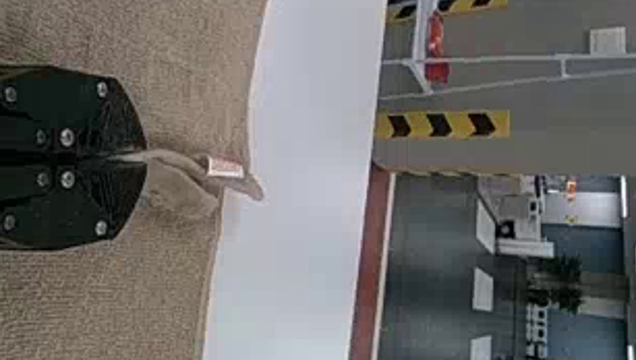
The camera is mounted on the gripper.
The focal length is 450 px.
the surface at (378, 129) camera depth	2.3 m
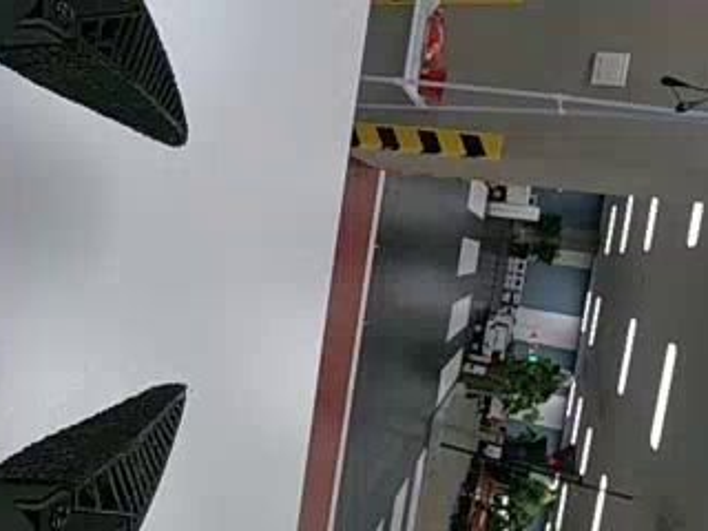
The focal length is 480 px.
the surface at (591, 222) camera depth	11.8 m
